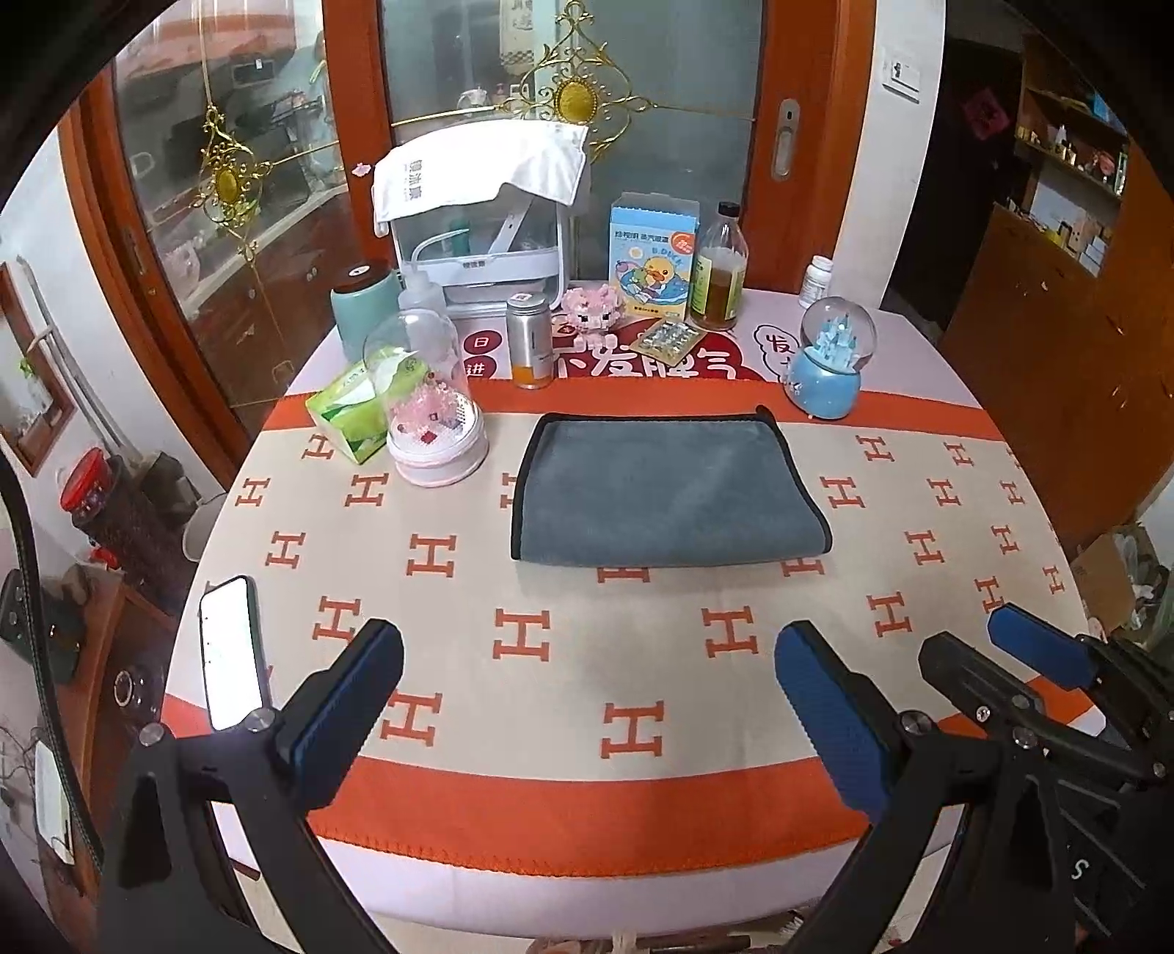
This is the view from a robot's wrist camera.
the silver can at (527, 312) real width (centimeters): 5.1
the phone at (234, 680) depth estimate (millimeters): 303
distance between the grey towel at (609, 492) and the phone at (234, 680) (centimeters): 41.5
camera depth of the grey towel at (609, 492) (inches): 17.1
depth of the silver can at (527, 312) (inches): 18.6
